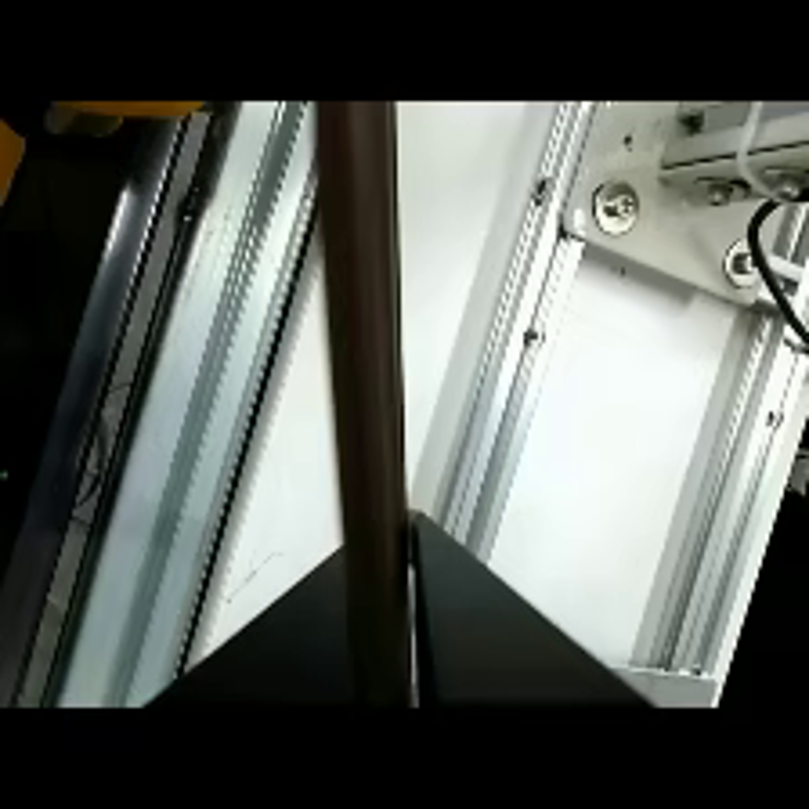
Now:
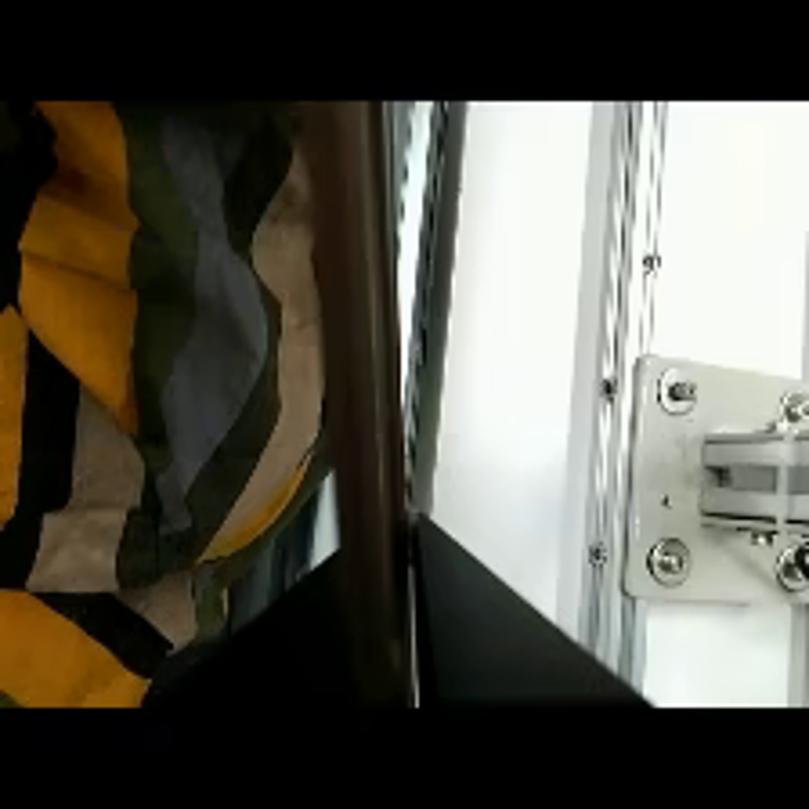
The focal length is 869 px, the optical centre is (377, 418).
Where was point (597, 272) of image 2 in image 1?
out of view
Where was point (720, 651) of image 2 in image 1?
[647, 336]
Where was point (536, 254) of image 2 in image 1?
out of view
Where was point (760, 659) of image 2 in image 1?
[686, 358]
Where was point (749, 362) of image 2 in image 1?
out of view
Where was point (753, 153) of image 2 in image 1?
out of view
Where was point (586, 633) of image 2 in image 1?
[512, 266]
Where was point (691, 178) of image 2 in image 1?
out of view
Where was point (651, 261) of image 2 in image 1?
out of view
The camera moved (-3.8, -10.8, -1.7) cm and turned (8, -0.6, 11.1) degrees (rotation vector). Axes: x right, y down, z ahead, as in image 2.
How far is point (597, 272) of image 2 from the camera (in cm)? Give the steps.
In image 1: out of view, so can't triangulate
Depth ≈ 36.3 cm
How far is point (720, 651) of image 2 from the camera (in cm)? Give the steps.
In image 1: (647, 336)
Lens distortion: small
Without the rotation = (647, 336) rotated by (-8, 0.6, -11.1) degrees = (646, 406)
Disparity in y = 406 - 651 = -245 px
Pixels from centre = 406 - 418 = -12 px
Depth = (focal length · move down - pixels from centre · move ahead) / disparity = (869 · (-10.8) - (-12) · (-1.7)) / (-245) = (-9385.2 - 20.4) / (-245) = -9405.6 / (-245) = 38.4 cm
